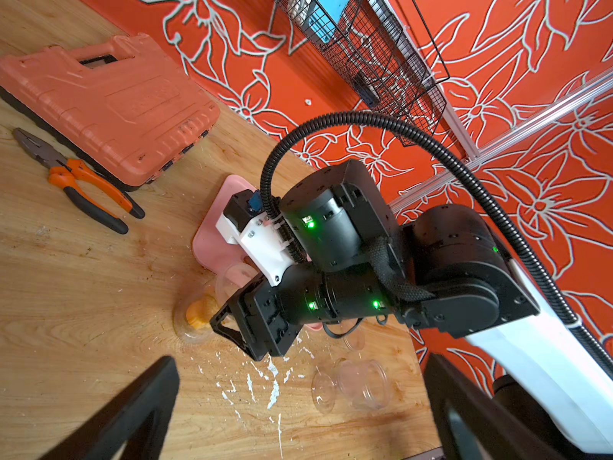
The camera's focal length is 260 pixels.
**Question:** The case at (104, 103) is how far from the camera in inches? Leave out the unit.
**Answer:** 13.5

**Question:** Estimate depth: point (115, 320). Measure in inches. Leave out the unit.
**Answer:** 11.8

**Question:** What's the distance from my viewpoint to point (394, 108) in inches? Leave out the unit.
**Answer:** 25.1

**Question:** What is the distance between the camera and point (584, 254) in inches? Leave out the unit.
**Answer:** 26.5

**Question:** Is it point (367, 179) or point (61, 387) that's closer to the camera?
**Answer:** point (367, 179)

